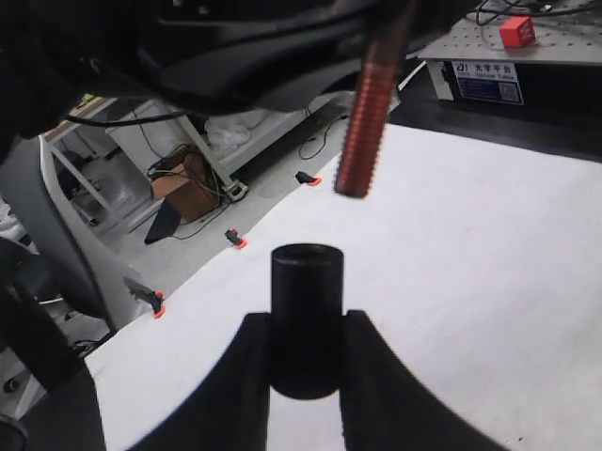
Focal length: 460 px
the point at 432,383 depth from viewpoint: 0.41m
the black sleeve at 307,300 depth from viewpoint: 0.11m
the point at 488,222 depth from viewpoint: 0.52m
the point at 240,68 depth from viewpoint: 0.15m
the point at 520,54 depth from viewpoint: 0.65m
